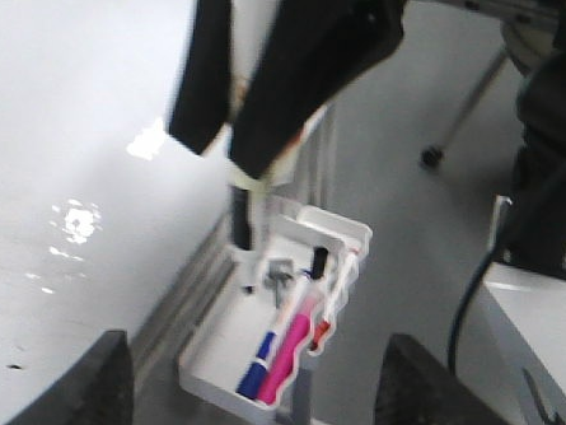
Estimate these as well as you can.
Q1. Measure how much further back the spot at (223,173) is relative to the spot at (157,349). Round it.
A1. About 8 centimeters

Q2. Find the difference in distance from the camera, the spot at (149,5) versus the spot at (346,13). Round it.
A2. About 22 centimeters

Q3. How far away does the spot at (471,5) sit from the point where this was shot? Round it.
A3. About 19 centimeters

Q4. Work out how far the spot at (384,194) is from the camera's viewpoint. Round it.
A4. About 164 centimeters

